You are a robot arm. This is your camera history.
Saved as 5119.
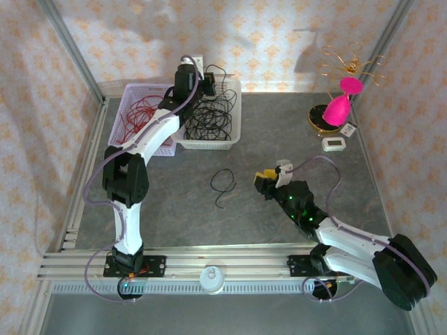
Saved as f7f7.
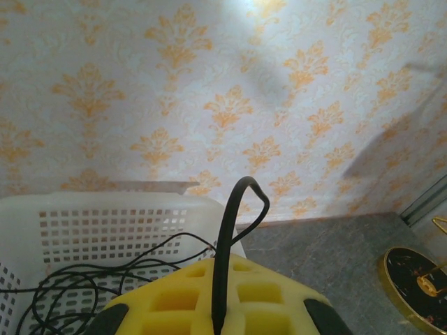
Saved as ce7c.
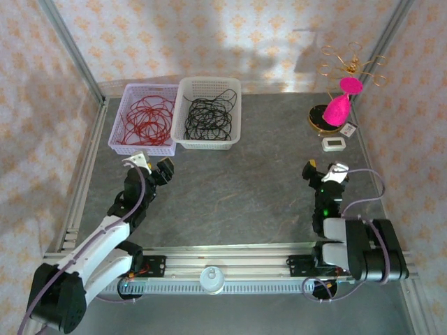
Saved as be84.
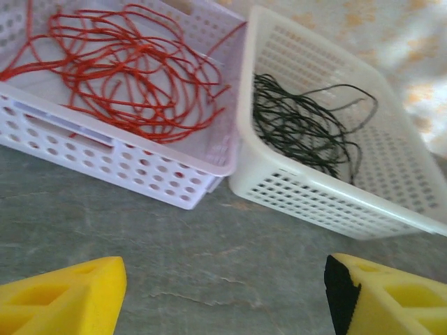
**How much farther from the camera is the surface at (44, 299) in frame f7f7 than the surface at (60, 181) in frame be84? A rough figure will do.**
6 cm

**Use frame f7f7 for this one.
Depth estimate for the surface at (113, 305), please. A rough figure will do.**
6 cm

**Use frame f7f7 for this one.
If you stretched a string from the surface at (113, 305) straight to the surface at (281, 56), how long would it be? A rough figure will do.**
28 cm

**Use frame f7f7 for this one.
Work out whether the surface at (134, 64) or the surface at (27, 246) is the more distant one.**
The surface at (27, 246)

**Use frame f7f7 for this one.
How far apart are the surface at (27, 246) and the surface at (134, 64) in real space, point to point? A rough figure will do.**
23 cm

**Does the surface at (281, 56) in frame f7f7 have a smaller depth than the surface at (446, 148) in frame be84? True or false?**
True

